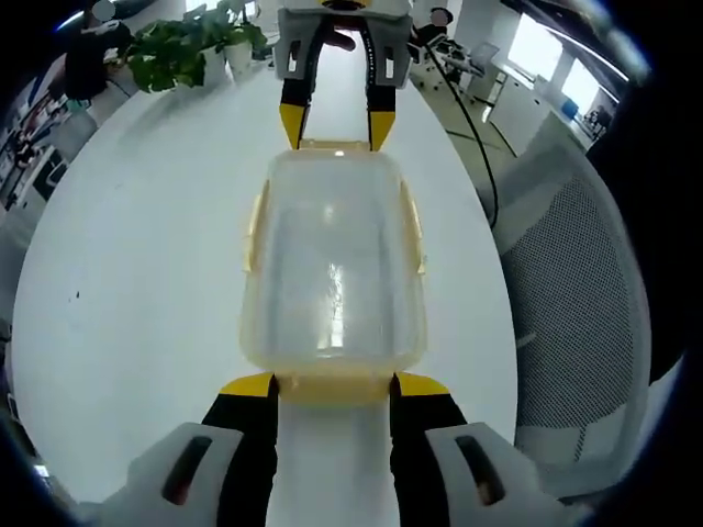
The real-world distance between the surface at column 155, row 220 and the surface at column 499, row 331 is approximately 431mm.
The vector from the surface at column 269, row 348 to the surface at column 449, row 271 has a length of 188mm.
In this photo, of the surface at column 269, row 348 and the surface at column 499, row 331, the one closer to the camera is the surface at column 269, row 348.
